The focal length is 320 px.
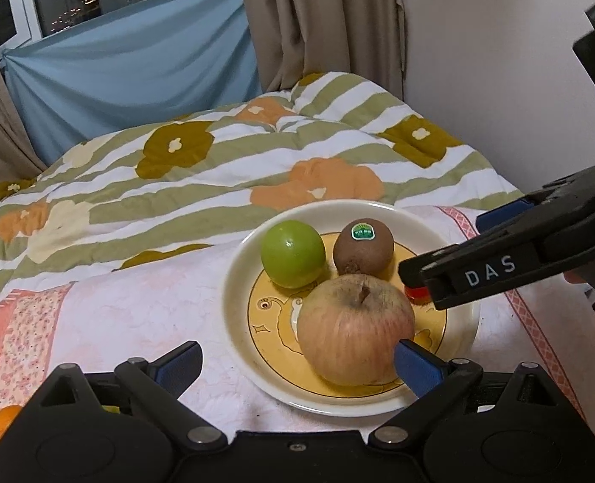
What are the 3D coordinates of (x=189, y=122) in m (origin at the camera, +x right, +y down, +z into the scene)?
(-0.331, -0.373, 0.891)

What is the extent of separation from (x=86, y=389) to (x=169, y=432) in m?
0.034

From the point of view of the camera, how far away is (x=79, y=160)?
0.962m

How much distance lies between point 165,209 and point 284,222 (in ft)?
1.745

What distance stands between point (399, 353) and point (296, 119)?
0.923m

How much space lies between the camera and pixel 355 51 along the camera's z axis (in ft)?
3.756

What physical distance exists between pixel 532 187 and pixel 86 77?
1749 millimetres

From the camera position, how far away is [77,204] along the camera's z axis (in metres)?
0.758

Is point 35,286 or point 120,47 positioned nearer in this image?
point 35,286

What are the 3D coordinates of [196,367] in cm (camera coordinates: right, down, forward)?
(-4.7, 5.8, 13.3)

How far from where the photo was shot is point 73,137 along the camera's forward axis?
1.181 m

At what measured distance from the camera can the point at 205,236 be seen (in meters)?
0.609

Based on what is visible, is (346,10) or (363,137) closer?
(363,137)

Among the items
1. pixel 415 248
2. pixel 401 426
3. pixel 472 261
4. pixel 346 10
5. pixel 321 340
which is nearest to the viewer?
pixel 401 426

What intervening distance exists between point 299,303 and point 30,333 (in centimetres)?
31.7

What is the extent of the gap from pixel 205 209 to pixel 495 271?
2.021ft

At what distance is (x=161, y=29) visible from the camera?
3.384ft

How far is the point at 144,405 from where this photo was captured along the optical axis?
0.225 ft

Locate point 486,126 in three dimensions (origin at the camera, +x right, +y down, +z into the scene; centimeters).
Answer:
(62.2, -40.1, 87.0)

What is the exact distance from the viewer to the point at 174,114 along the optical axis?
4.238 feet

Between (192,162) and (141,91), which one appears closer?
(192,162)

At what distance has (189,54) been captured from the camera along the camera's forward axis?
45.19 inches

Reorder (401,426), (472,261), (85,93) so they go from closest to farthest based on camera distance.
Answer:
1. (401,426)
2. (472,261)
3. (85,93)
